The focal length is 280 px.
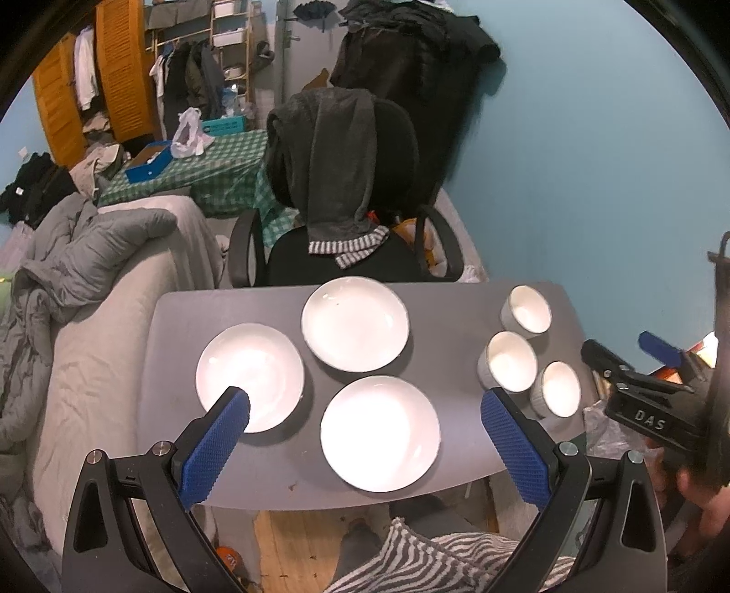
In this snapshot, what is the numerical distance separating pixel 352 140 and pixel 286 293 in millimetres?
487

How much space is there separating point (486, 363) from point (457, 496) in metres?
0.697

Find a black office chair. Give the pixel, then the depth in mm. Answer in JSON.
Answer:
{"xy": [393, 151], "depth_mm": 718}

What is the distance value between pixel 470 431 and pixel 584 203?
22.99 inches

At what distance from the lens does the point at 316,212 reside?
0.825 meters

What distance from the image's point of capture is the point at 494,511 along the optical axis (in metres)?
0.772

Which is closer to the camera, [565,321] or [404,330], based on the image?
[404,330]

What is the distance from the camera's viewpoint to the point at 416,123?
0.876 m

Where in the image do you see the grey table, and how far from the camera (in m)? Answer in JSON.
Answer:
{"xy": [456, 319], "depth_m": 0.515}

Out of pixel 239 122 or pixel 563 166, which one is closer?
pixel 563 166

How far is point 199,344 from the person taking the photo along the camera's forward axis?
1.381ft

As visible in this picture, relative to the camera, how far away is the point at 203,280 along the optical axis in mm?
1113

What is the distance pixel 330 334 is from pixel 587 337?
1.997ft

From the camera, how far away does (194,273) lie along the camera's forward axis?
1.024m

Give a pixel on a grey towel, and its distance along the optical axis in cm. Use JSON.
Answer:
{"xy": [340, 169], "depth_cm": 74.0}

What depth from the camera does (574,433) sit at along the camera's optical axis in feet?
1.348

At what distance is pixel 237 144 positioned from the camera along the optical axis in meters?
1.336

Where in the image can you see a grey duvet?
[87, 247]

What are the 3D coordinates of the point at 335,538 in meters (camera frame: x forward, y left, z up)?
(0.763, 0.102, -0.836)

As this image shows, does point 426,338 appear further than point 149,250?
No

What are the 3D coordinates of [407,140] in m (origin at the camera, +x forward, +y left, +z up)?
(0.688, -0.125, 0.474)
